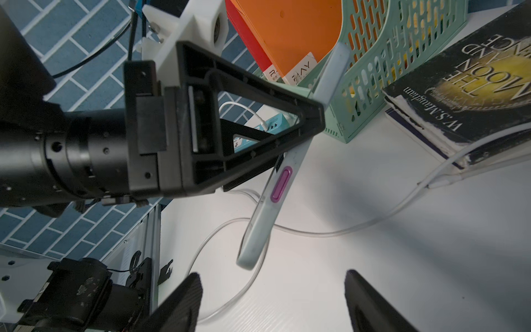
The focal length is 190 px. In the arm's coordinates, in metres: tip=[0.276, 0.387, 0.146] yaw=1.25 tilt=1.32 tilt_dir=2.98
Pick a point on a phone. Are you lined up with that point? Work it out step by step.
Phone: at (276, 200)
Where the gripper would land if lowered straight down: (345, 326)
Error right in the image ~ 0.008 m (measured parallel to the ground, though from here the point appears left of the landing spot)
Error up in the image ~ 0.039 m
Image right, in the arm's axes = (cos(yaw), sin(yaw)) = (cos(1.25), sin(1.25)) = (0.315, 0.949)
Image up, in the arm's axes = (-sin(yaw), cos(yaw)) = (-0.949, 0.315)
Move = error right * image right + error up * image up = 0.008 * (0.315, 0.949) + 0.039 * (-0.949, 0.315) = (-0.034, 0.020) m
Goal = tip + move = (0.276, 0.387) + (-0.034, 0.020) = (0.242, 0.407) m
Length of the move = sqrt((-0.034)**2 + 0.020**2) = 0.039 m
Lined up (within 0.02 m)? 0.039 >= 0.02, so no
